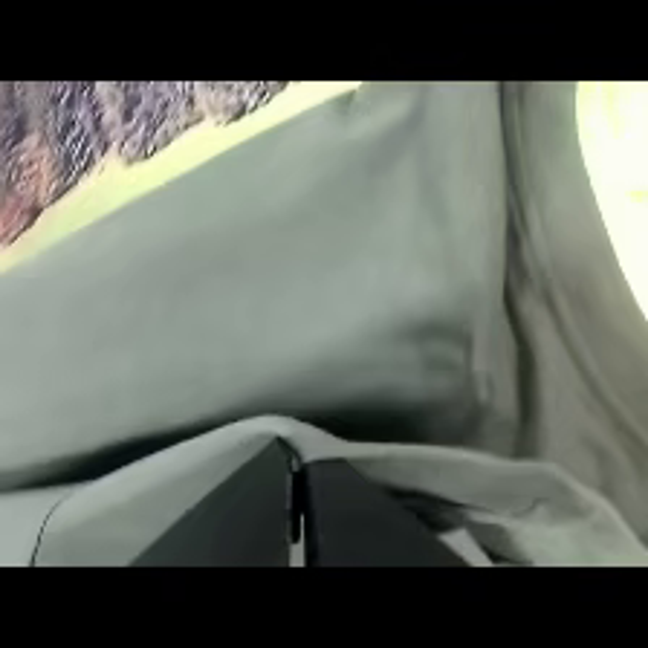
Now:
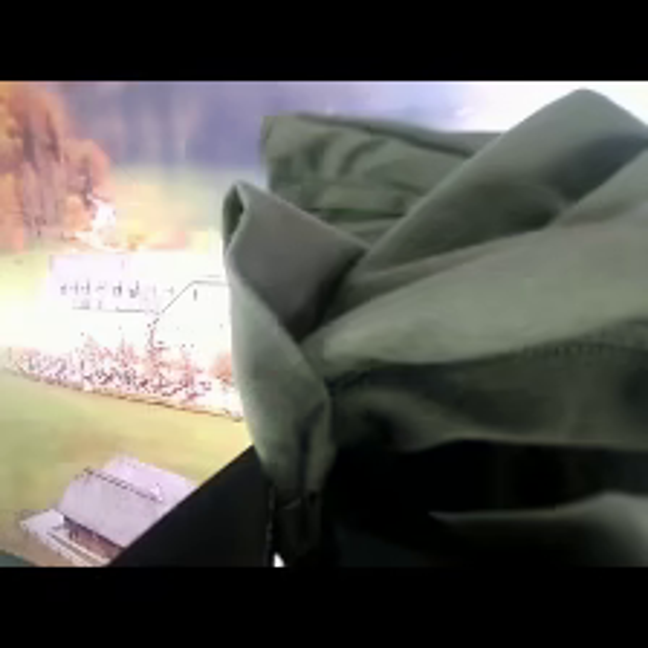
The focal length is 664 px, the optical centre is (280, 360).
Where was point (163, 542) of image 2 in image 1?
on the gripper
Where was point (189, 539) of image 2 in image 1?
on the gripper
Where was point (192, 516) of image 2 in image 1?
on the gripper
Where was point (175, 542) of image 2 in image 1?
on the gripper
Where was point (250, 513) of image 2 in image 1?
on the gripper
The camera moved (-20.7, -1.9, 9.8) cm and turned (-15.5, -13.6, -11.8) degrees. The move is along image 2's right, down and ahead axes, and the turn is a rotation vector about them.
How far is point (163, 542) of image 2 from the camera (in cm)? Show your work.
In image 1: it moves with the camera, so can't triangulate
Estimated depth ≈ 10.6 cm
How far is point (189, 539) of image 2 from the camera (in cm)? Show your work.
In image 1: it moves with the camera, so can't triangulate
Estimated depth ≈ 10.7 cm
